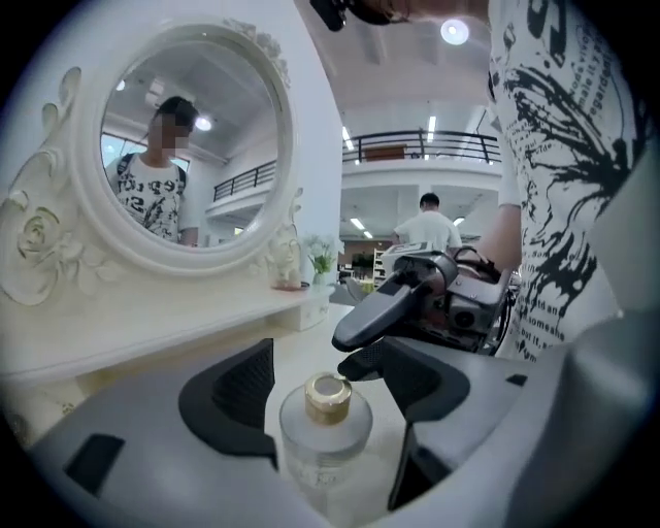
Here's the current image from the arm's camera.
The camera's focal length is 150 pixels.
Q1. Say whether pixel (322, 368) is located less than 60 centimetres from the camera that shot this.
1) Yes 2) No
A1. 1

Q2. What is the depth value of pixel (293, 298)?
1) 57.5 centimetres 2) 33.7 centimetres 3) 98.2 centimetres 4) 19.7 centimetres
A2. 2

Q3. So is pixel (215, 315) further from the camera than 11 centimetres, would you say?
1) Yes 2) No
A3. 1

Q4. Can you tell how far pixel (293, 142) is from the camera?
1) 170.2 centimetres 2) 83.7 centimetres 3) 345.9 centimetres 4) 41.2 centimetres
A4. 4

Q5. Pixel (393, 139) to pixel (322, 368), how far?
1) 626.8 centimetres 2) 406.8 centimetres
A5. 2

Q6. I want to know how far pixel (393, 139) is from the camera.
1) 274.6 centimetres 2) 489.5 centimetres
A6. 1

